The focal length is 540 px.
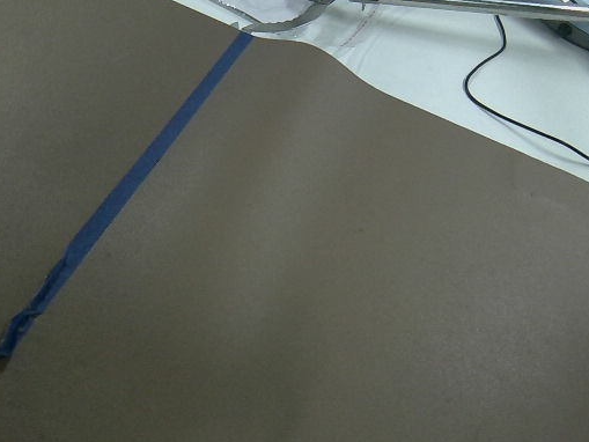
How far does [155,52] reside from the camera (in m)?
0.346

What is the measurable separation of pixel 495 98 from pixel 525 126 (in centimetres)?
4.5

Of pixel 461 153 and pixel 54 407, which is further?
pixel 461 153

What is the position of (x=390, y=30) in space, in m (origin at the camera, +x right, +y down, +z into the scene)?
(0.106, -0.209, 0.592)

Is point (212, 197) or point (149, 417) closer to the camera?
point (149, 417)

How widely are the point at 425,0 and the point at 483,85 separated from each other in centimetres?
11.0

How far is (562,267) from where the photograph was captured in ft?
1.019

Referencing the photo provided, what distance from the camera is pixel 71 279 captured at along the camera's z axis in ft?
0.819

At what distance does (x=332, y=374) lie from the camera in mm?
247

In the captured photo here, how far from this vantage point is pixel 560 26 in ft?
2.127

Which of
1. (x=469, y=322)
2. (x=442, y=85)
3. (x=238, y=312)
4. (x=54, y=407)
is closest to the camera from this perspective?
(x=54, y=407)

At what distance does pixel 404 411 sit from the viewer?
0.243m

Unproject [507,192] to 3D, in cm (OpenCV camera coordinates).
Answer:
(13.5, -1.8, 33.7)

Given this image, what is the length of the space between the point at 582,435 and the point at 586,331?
0.195 feet

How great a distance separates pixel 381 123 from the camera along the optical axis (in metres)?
0.350

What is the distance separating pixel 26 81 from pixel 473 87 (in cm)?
43.0

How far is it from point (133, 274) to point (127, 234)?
23mm

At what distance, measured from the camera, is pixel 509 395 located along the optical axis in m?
0.258

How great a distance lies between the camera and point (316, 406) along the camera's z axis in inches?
9.35

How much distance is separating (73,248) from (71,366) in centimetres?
5.8

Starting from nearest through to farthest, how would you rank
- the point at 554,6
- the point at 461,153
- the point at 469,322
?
the point at 469,322, the point at 461,153, the point at 554,6

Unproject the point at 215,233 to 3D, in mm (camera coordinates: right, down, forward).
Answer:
(-40, 6, 279)

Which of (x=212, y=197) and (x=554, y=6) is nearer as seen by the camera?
(x=212, y=197)
